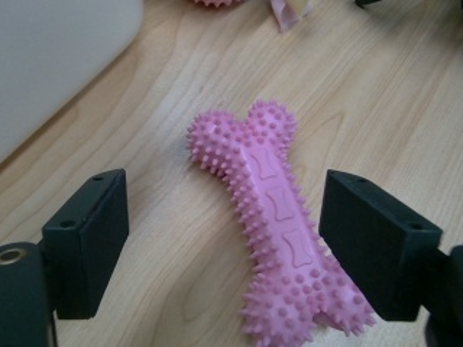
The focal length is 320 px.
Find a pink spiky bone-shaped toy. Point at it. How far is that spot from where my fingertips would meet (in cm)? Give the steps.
Where the fingertips would meet: pixel (222, 194), depth ≈ 11.4 cm
Pink spiky bone-shaped toy: pixel (303, 294), depth ≈ 12.5 cm
Ahead = object depth - fingertip depth = 12.5 - 11.4 = 1.1 cm
Right of the fingertips ≈ 3.3 cm
Down from the fingertips ≈ 4.1 cm
Distance = sqrt(ahead^2 + right^2 + down^2) = sqrt(1.1^2 + 3.3^2 + 4.1^2) = 5.4 cm
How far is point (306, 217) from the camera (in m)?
0.139
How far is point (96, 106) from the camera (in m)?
0.186
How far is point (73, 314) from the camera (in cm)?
7.2
